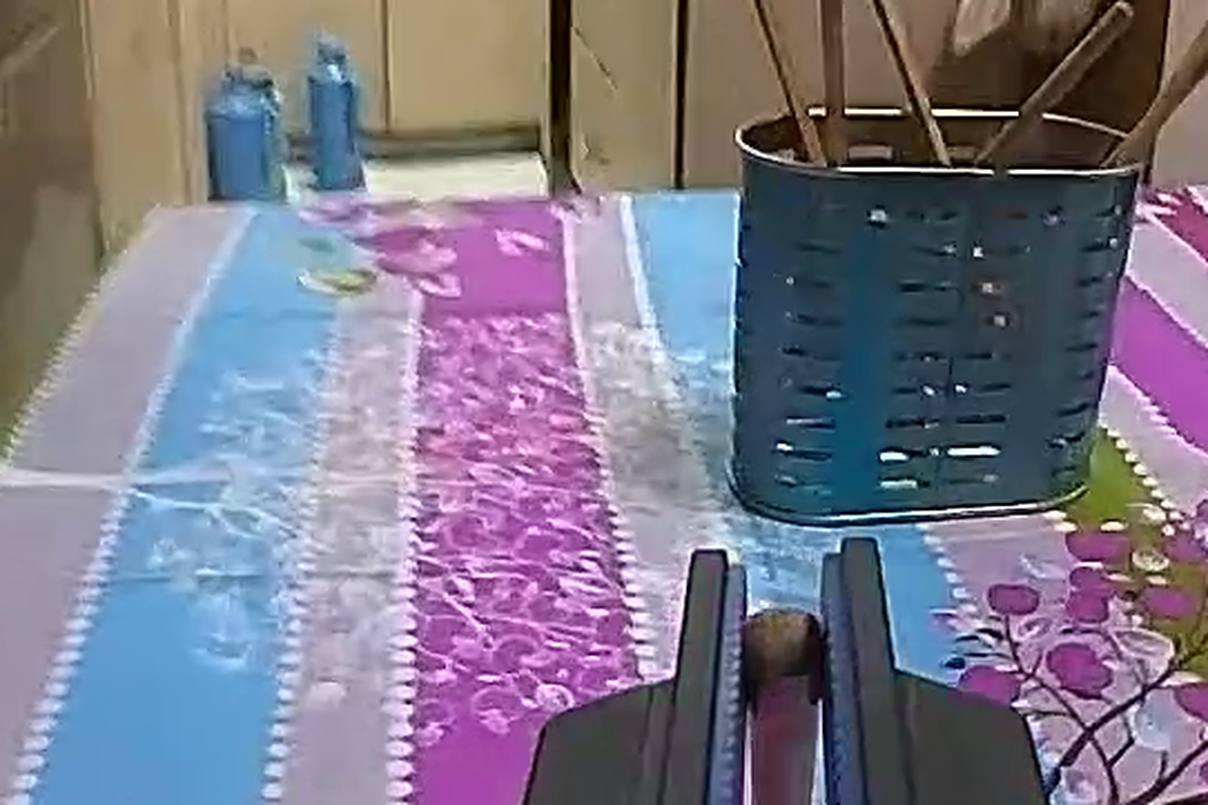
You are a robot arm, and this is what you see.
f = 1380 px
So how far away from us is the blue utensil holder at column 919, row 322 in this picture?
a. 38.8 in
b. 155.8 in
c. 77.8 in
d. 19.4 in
d. 19.4 in
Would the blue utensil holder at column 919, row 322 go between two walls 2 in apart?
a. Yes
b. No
b. No
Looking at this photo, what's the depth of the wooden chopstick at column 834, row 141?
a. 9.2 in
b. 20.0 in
b. 20.0 in
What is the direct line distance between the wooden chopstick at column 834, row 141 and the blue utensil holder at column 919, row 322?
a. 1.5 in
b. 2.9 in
b. 2.9 in
